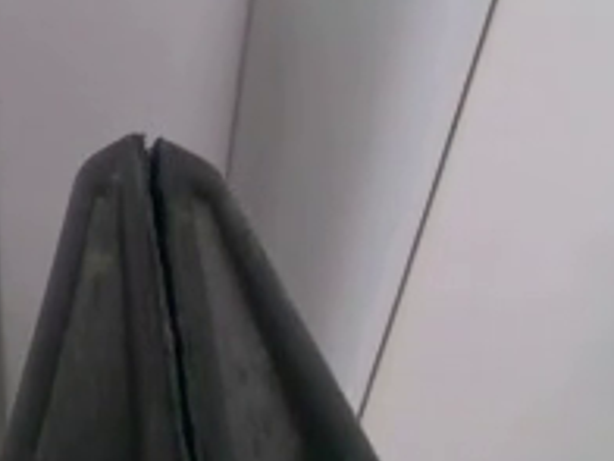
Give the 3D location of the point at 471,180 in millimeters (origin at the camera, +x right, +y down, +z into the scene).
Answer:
(56, -18, 397)

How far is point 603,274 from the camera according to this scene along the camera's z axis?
452 mm

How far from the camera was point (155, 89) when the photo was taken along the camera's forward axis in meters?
0.687

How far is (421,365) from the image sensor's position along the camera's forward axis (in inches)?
18.50

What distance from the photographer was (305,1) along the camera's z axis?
530 millimetres

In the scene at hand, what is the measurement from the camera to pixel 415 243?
415 millimetres

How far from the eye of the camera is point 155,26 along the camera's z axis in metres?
0.653

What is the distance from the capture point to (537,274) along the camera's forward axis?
1.454 feet

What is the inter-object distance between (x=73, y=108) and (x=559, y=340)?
35.4 centimetres

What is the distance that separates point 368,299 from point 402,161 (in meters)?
0.071

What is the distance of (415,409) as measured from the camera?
1.617 feet

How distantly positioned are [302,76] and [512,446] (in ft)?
0.680

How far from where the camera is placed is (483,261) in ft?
1.415

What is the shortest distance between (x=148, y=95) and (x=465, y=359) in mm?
310

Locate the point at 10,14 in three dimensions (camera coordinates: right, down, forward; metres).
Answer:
(-0.184, -0.135, 0.623)

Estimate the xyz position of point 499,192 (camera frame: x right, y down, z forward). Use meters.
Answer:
(0.067, -0.014, 0.405)
